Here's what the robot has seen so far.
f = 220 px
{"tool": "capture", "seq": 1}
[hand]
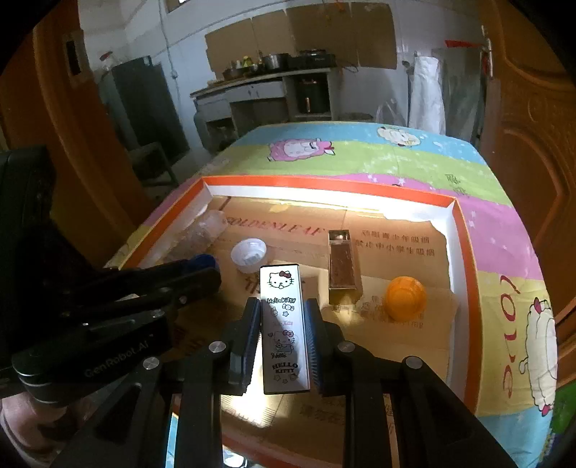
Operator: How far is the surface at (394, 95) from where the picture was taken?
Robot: Close to 138.2 cm.
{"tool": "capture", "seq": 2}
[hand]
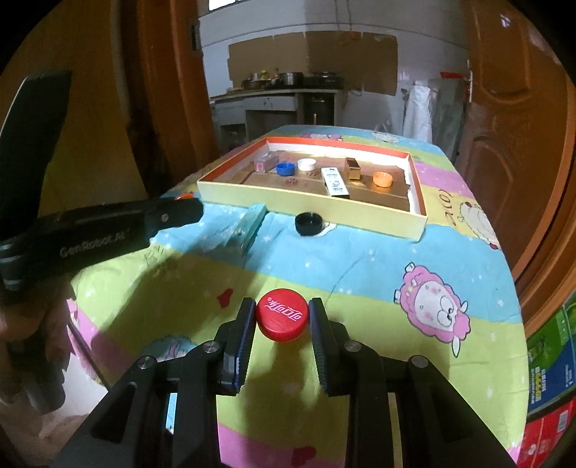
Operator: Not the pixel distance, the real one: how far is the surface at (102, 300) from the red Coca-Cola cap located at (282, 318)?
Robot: About 21.2 cm.
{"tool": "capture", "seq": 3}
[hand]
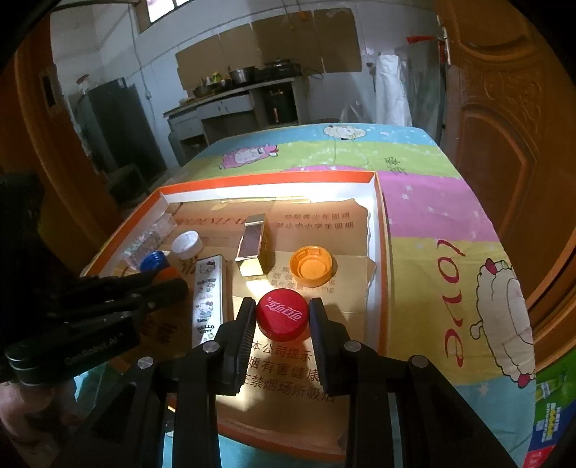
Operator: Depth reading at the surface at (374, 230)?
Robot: Maybe 17.4 cm.
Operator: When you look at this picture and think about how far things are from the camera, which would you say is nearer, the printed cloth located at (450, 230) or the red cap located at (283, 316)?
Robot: The red cap.
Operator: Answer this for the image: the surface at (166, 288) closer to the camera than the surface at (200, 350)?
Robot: nope
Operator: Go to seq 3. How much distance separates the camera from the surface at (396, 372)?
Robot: I'd estimate 6.2 cm.
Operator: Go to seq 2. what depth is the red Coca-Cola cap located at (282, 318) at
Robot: It's roughly 11.0 cm from the lens.
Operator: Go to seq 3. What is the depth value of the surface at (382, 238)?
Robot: The surface at (382, 238) sits about 14.4 cm away.
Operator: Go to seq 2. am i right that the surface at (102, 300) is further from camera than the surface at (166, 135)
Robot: nope
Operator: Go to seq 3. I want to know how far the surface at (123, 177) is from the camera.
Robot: Approximately 121.9 cm.
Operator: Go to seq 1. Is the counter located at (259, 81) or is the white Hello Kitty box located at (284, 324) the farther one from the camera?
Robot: It's the counter.
